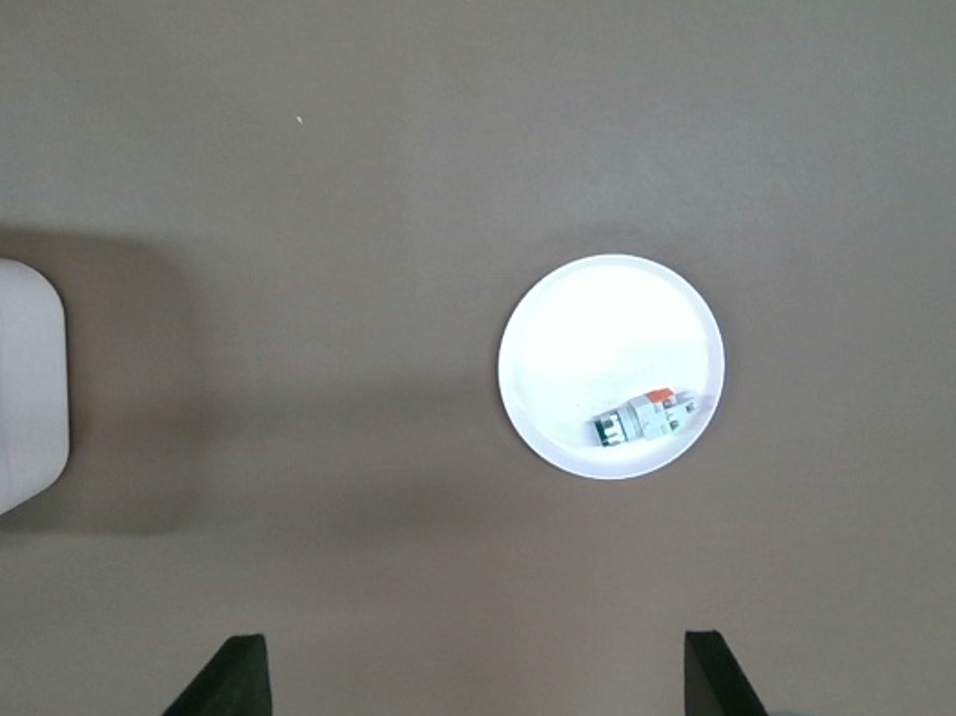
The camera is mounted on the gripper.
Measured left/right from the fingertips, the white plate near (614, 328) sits 90 millimetres to the right.
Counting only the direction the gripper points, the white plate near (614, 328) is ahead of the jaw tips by 429 millimetres.
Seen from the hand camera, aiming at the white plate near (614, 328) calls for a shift up.
